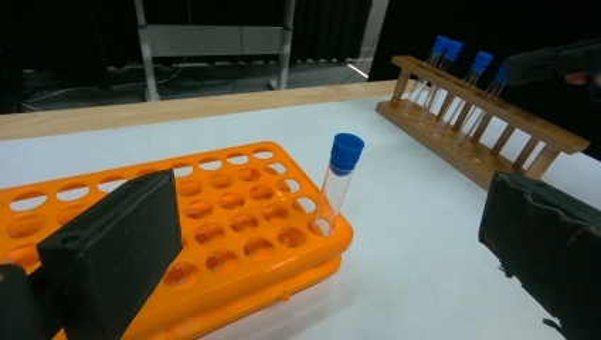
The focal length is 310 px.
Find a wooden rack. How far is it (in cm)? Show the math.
Position in the image: (478, 159)
Opposite edges: (392, 95), (546, 169)
Size in pixels = √((546 − 392)² + (169 − 95)²) = 171 px
True size ≈ 21.3 cm
Depth = focal length × true size / size in pixels = 310 × 21.3 / 171 = 38.6 cm
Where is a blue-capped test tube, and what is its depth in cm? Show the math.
Position in the image: (347, 148)
Opposite edges: (323, 181), (347, 187)
Size in pixels = √((347 − 323)² + (187 − 181)²) = 25 px
True size ≈ 1.4 cm
Depth = focal length × true size / size in pixels = 310 × 1.4 / 25 = 17.4 cm
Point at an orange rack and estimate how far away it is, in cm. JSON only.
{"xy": [253, 258], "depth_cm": 18.2}
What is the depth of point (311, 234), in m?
0.20
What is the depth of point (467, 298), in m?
0.23
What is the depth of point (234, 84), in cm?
192.2
